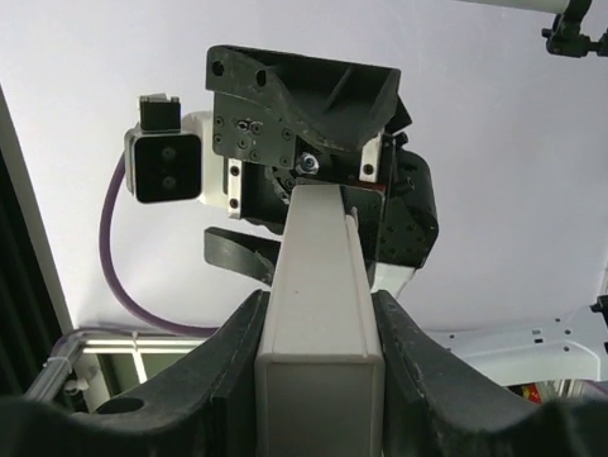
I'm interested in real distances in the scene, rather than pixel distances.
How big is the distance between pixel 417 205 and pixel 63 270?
29.76 inches

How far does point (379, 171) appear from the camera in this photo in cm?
29.5

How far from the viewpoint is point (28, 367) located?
2705 millimetres

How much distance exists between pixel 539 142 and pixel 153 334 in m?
0.723

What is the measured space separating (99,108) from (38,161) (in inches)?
5.64

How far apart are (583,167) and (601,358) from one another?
14.17 inches

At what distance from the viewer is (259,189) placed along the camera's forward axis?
0.328 m

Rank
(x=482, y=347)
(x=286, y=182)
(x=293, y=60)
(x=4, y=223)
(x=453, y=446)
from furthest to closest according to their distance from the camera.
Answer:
(x=4, y=223) > (x=482, y=347) > (x=286, y=182) > (x=293, y=60) > (x=453, y=446)

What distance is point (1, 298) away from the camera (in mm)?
2482

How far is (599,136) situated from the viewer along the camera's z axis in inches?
29.65

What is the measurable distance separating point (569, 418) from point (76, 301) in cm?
104.7

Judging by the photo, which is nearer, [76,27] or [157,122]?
[157,122]

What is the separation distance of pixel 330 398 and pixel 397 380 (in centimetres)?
1.9

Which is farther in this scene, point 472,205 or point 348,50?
point 472,205

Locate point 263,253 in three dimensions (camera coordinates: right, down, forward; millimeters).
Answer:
(-21, 14, 295)

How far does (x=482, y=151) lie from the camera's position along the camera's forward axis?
0.781 m

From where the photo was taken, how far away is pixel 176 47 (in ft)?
2.447

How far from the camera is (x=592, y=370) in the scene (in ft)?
1.733

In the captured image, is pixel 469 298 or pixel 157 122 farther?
pixel 469 298

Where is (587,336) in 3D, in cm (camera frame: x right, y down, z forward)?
(28.0, 10.6, 52.6)

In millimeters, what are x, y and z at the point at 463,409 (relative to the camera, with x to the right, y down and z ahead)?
(20, 23, 68)

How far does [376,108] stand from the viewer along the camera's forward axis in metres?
0.235

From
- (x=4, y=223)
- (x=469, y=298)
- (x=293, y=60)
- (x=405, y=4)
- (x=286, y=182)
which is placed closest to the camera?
(x=293, y=60)
